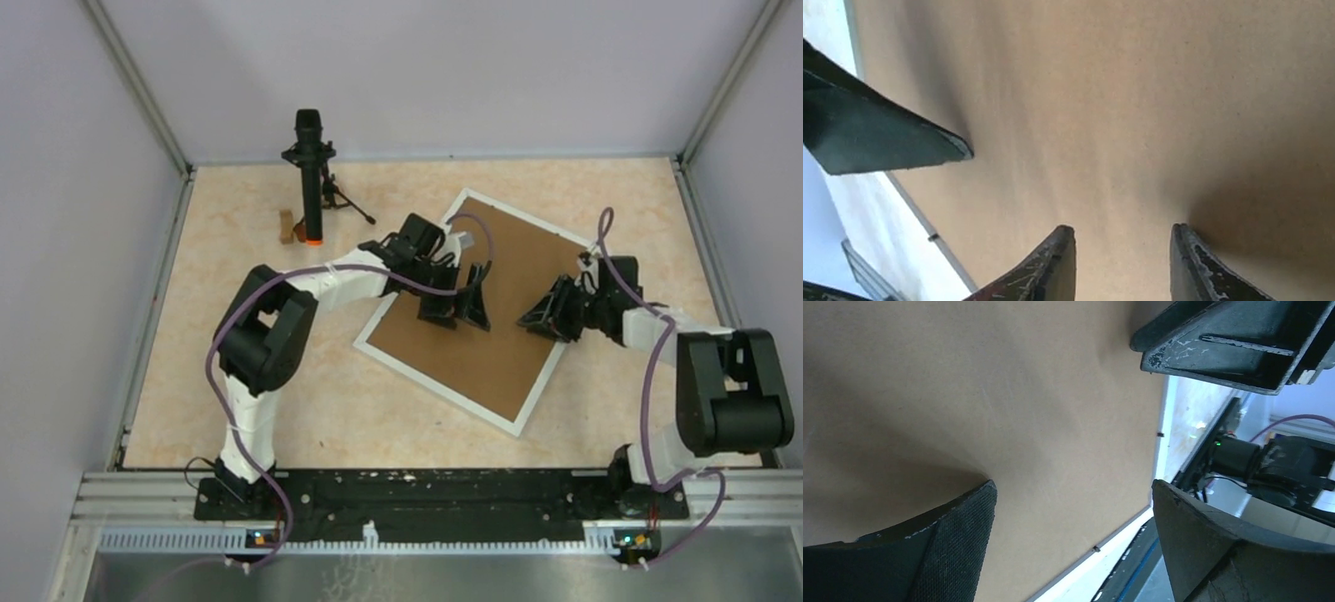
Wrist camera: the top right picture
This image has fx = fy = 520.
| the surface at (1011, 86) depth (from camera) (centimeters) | 20.1 |
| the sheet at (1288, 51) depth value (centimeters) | 10.0 |
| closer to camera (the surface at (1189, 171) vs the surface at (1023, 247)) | surface at (1189, 171) |
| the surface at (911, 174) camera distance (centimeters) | 35.8 |
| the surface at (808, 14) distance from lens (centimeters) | 50.4 |
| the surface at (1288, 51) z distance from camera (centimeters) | 10.0 |
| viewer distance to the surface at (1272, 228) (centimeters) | 12.0 |
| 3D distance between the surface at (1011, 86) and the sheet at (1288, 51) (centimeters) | 12.0 |
